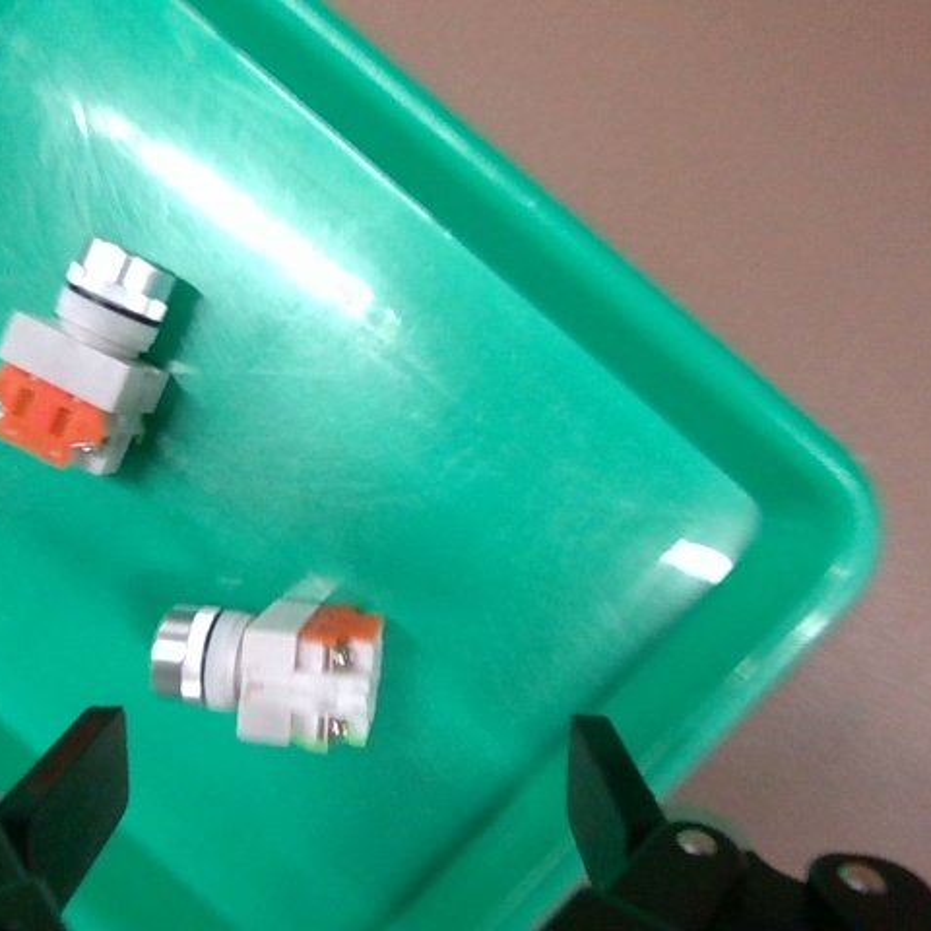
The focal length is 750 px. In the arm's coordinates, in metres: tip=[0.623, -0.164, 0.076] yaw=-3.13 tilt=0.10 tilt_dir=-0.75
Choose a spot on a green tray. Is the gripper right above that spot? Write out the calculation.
Green tray: pixel (582, 485)
Going straight down, the gripper lands at: (367, 704)
Gap right in the picture: about 0.063 m
Gap up in the picture: about 0.056 m
Picture right, in the arm's axes = (cos(yaw), sin(yaw)) = (cos(-3.13), sin(-3.13)) = (-1.000, -0.012)
Picture up, in the arm's axes = (-sin(yaw), cos(yaw)) = (0.012, -1.000)
Move = gap right * picture right + gap up * picture up = 0.063 * (-1.000, -0.012) + 0.056 * (0.012, -1.000) = (-0.062, -0.057) m
New position = tip + move = (0.623, -0.164) + (-0.062, -0.057) = (0.561, -0.221) m
Length of the move = sqrt((-0.062)^2 + (-0.057)^2) = 0.084 m
Lined up (within 0.02 m)? 0.084 >= 0.02, so no
